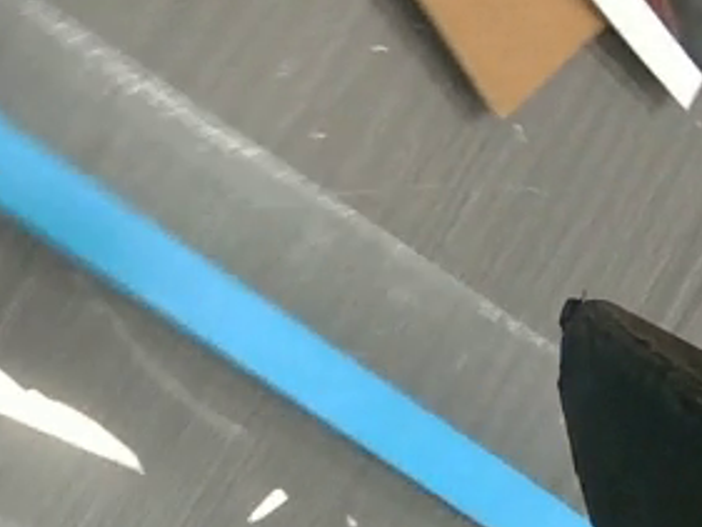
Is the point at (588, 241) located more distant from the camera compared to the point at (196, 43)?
yes
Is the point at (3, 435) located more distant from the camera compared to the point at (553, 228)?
no
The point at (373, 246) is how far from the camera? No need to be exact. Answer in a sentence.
The estimated depth of the point at (373, 246) from the camera is 14 inches.
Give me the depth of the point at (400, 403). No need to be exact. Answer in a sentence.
The image puts the point at (400, 403) at a depth of 13 inches.
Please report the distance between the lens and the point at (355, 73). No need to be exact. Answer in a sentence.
The distance between the lens and the point at (355, 73) is 13 inches.
